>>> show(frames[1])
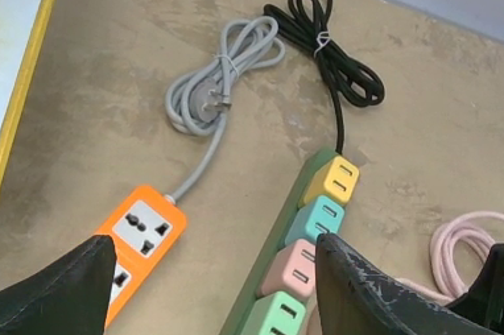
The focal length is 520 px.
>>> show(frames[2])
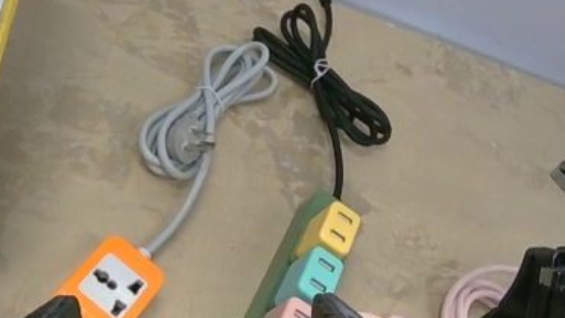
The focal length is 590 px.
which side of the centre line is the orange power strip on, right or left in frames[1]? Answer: left
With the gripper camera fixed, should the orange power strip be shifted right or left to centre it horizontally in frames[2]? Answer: right
